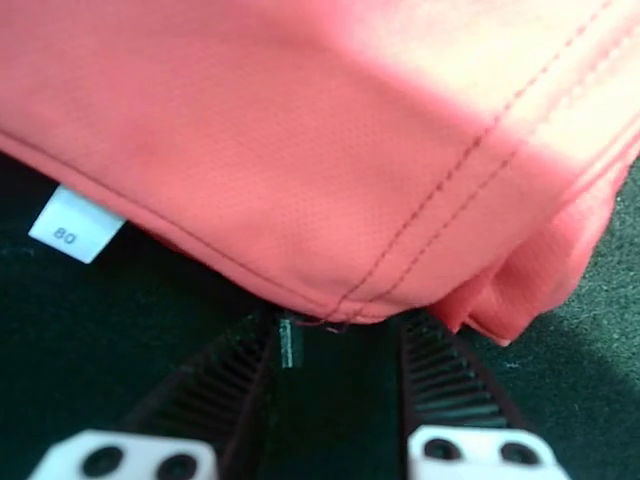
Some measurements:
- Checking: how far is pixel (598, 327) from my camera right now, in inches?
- 5.9 inches
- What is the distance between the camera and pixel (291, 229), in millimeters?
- 98 millimeters
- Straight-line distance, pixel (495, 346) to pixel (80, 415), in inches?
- 5.7 inches
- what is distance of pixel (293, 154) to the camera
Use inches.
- 3.7 inches
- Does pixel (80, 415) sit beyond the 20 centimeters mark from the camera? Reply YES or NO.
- NO
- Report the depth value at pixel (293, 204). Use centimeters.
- 9.7 centimeters
